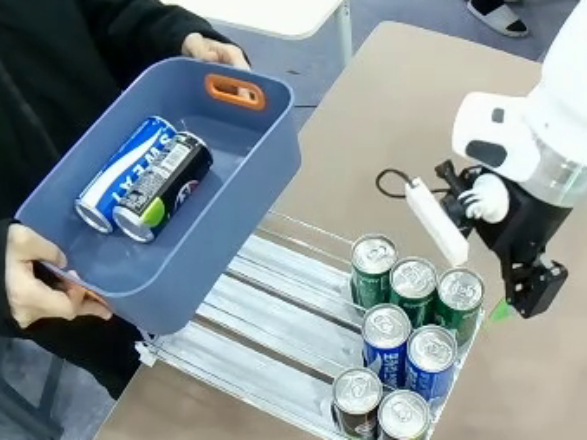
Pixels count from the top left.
If the photo is cropped starting at the upper edge, would the dark can near (168, 182) be removed before the orange handle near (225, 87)?
No
Using clock directions with 12 straight ahead, is the dark can near (168, 182) nearer 9 o'clock or 3 o'clock for someone in front of the camera facing it?
3 o'clock
